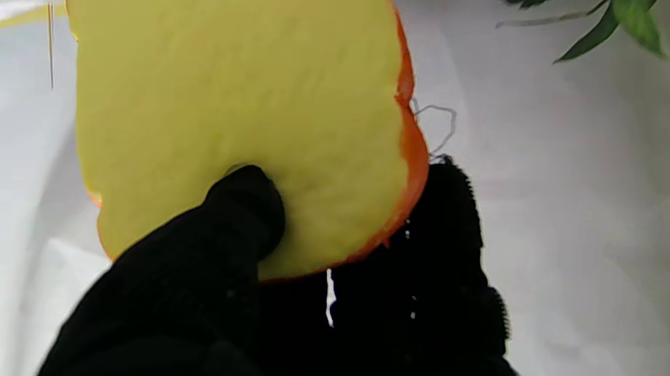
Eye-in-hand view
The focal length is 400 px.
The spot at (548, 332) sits 0.590 m from the camera.
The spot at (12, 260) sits 0.837 m from the camera.
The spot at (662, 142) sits 0.568 m from the camera.
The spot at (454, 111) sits 0.577 m from the camera.
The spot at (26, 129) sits 0.779 m from the camera.
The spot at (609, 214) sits 0.568 m from the camera.
